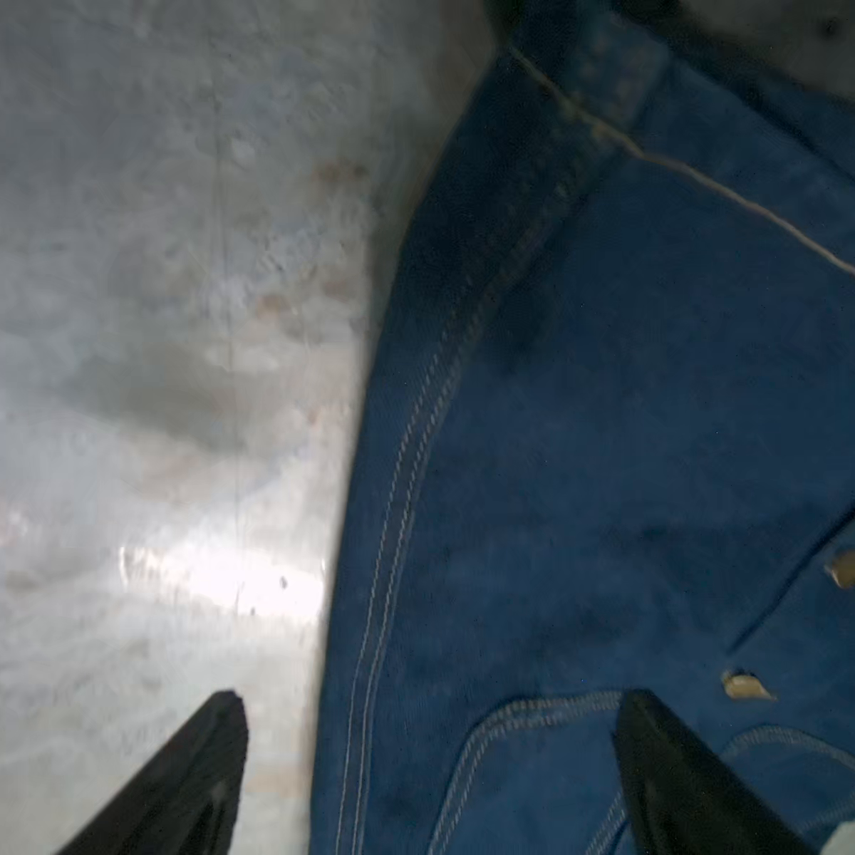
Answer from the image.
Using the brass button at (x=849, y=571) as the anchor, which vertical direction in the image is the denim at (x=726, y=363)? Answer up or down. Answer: Up
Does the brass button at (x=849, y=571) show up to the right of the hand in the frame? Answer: Yes
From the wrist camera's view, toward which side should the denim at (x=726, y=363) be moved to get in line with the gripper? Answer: Left
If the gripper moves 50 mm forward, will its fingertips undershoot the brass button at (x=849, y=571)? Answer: Yes
